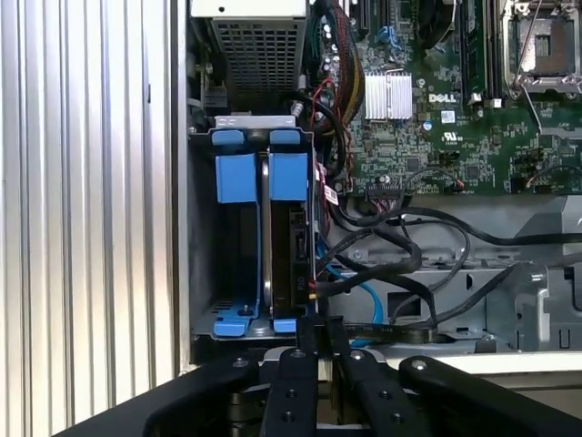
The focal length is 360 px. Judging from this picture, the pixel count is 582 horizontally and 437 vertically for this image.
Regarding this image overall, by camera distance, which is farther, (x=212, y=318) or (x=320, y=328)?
(x=212, y=318)

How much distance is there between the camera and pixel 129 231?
0.351 m

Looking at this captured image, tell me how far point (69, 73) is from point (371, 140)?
30.4 centimetres

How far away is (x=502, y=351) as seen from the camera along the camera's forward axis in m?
0.193

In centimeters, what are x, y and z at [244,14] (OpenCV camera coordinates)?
(-2.5, -11.3, 19.2)

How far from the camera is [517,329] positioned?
22.3 cm

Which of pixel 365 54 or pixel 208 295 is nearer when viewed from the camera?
pixel 208 295

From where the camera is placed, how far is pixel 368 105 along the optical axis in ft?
1.105

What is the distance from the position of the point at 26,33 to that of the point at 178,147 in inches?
11.76

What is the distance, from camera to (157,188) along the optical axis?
0.355 m

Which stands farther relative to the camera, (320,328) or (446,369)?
(320,328)

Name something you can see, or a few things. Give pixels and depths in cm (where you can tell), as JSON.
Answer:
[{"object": "disk", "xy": [293, 246], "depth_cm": 20.8}, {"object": "light blue wire", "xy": [377, 309]}]

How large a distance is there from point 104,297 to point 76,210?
88 mm

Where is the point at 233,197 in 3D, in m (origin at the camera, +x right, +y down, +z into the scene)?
(-0.032, -0.015, 0.200)

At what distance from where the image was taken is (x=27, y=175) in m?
0.346

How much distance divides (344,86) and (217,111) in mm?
111

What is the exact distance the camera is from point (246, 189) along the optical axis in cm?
20.1

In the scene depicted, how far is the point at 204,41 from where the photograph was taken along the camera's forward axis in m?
0.214
